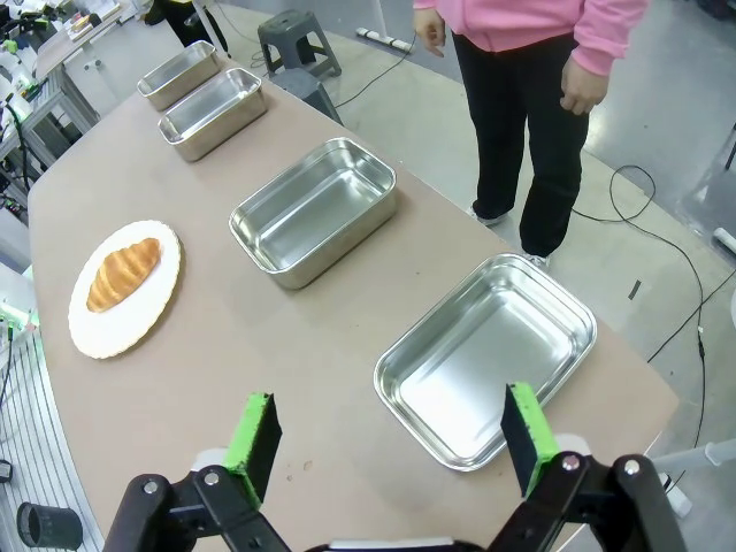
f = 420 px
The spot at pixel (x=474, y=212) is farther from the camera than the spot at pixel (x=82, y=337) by 106 cm.
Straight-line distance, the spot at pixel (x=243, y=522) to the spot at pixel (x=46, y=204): 98 cm.
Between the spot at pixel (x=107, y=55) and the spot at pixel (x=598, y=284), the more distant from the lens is the spot at pixel (x=107, y=55).
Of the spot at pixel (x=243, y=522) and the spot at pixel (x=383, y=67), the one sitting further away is the spot at pixel (x=383, y=67).
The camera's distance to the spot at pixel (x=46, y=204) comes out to 72 cm.
